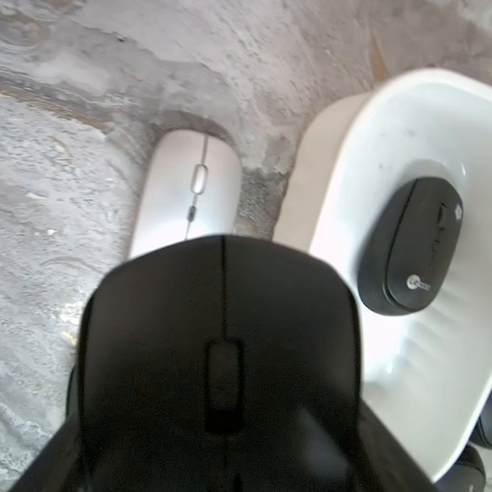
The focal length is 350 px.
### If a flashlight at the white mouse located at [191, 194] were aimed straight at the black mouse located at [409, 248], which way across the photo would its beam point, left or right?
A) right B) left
A) right

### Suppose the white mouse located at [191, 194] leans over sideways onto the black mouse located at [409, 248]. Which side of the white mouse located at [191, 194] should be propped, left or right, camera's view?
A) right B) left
A) right

